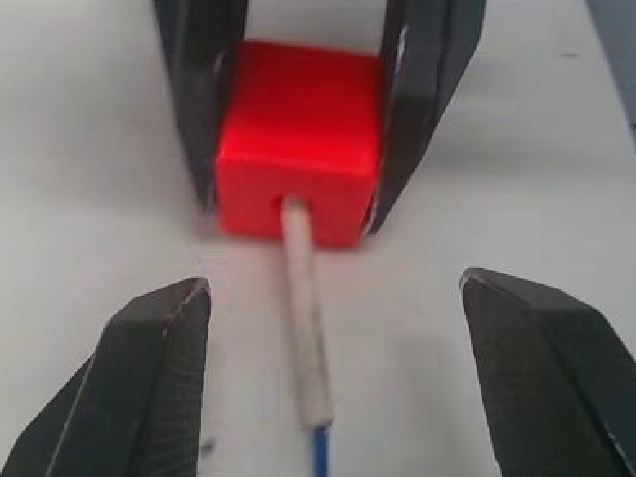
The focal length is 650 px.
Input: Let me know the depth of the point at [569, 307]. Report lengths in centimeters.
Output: 7.8
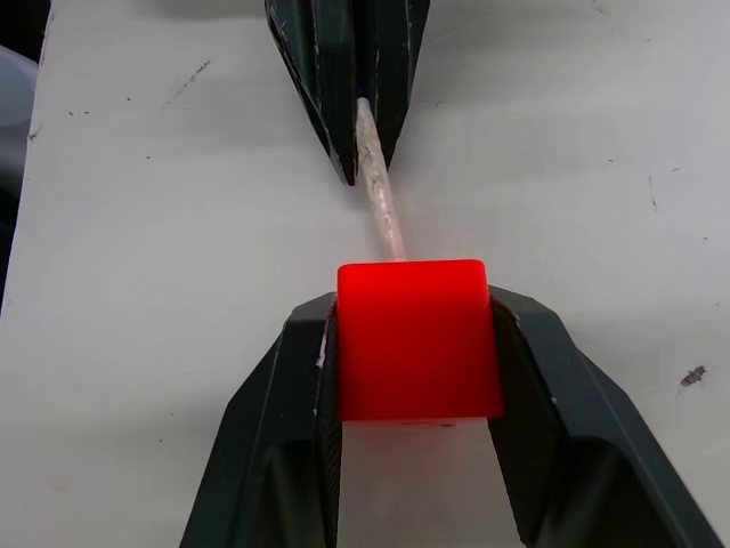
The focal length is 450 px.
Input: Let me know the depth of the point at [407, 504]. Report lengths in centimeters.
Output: 8.3
